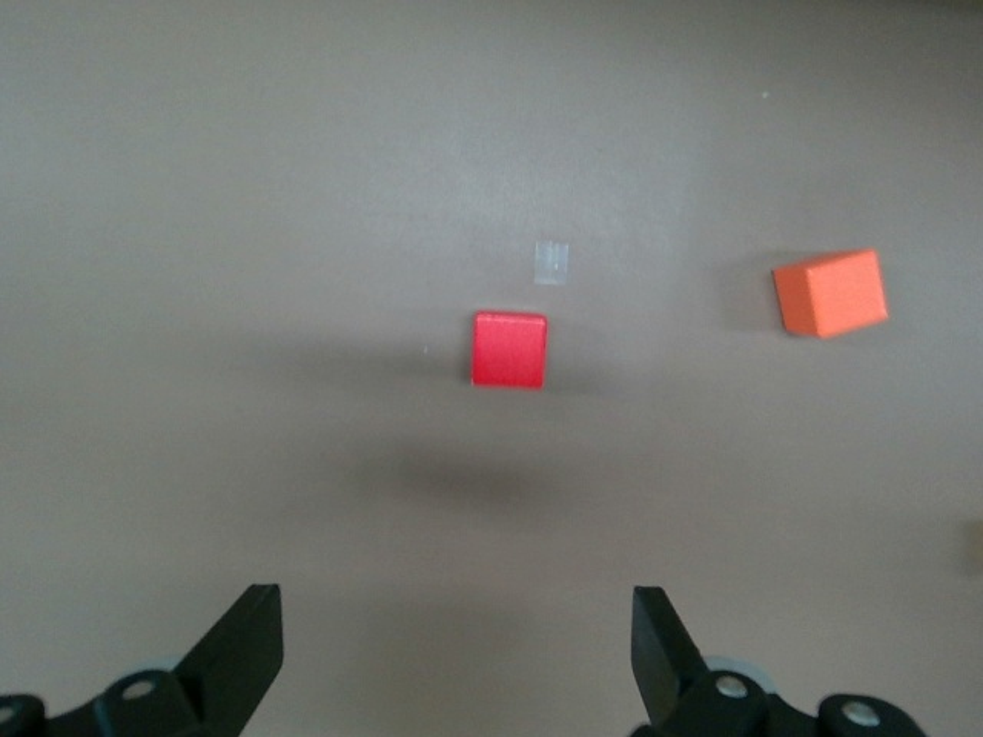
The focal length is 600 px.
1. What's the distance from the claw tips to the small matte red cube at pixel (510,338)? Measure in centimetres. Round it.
Around 25 centimetres.
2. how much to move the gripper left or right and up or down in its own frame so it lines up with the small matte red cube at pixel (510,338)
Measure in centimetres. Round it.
2 centimetres right, 7 centimetres up.
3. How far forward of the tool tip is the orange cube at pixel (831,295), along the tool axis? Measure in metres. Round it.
Around 0.25 metres.
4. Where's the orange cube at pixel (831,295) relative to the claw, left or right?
Right.
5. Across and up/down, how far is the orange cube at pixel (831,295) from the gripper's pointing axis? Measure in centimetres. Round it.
24 centimetres right, 10 centimetres up.
